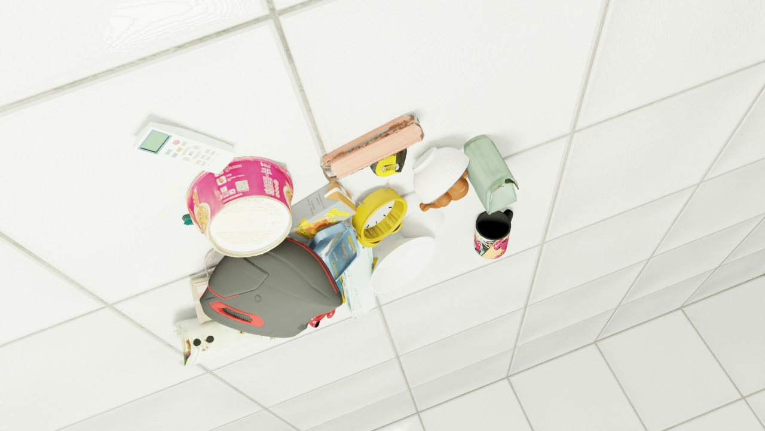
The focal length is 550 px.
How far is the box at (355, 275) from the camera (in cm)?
119.6
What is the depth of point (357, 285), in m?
1.270
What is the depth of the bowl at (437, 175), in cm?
100.3
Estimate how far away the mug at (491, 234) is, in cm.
131.6
